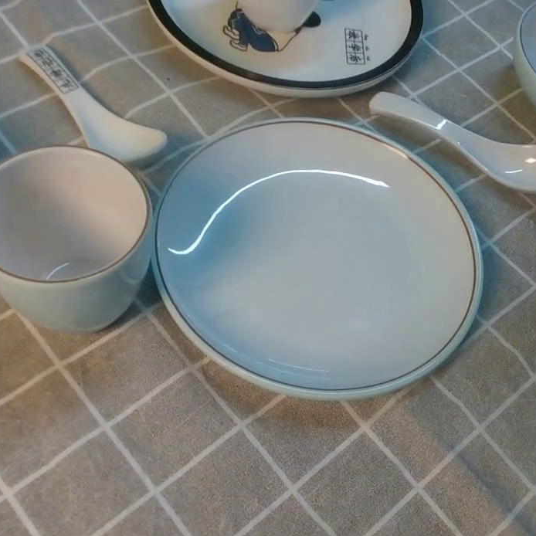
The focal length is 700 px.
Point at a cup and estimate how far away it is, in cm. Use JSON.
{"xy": [57, 209], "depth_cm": 33.4}
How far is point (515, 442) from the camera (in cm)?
36.4
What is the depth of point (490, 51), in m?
0.526
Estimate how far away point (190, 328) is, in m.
0.338
